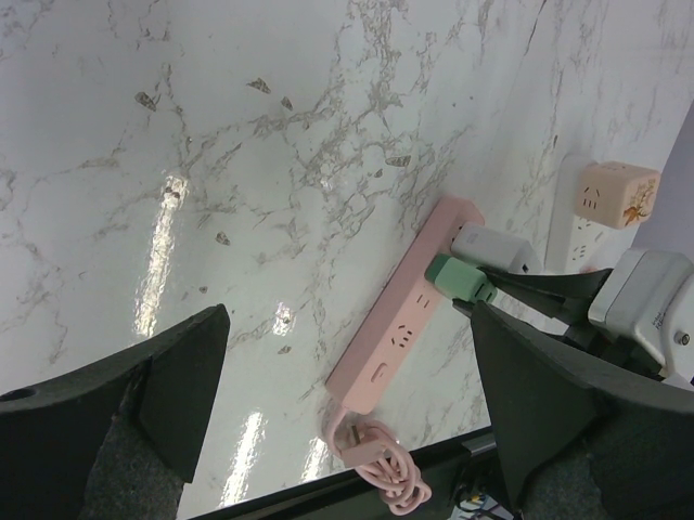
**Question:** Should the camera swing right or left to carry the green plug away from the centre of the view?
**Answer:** left

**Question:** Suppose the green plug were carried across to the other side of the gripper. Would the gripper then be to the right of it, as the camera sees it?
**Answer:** yes

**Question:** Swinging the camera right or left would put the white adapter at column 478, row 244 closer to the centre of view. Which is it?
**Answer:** right

